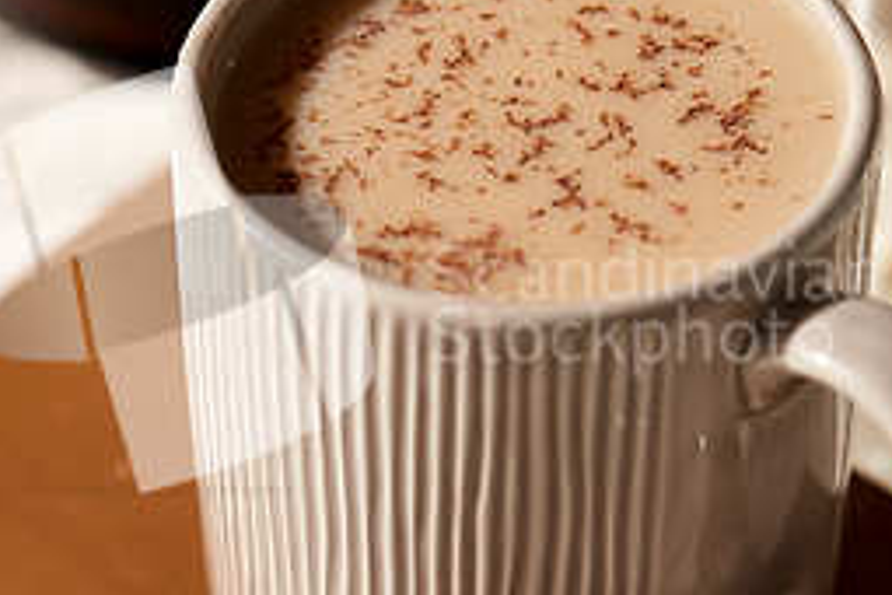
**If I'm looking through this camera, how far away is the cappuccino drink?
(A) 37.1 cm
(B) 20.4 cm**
(A)

